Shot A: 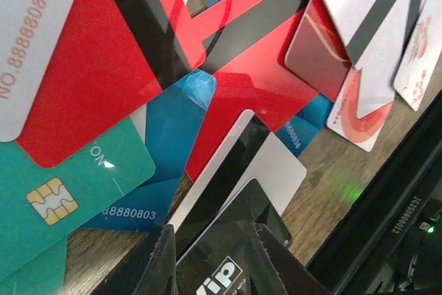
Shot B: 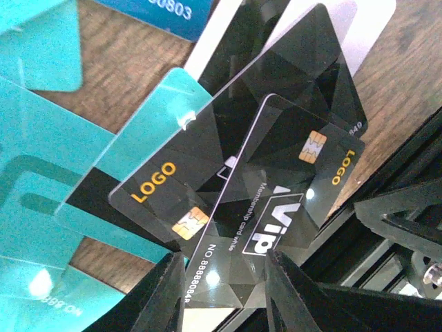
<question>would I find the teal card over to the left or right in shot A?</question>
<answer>left</answer>
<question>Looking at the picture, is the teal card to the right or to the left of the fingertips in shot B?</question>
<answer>left</answer>
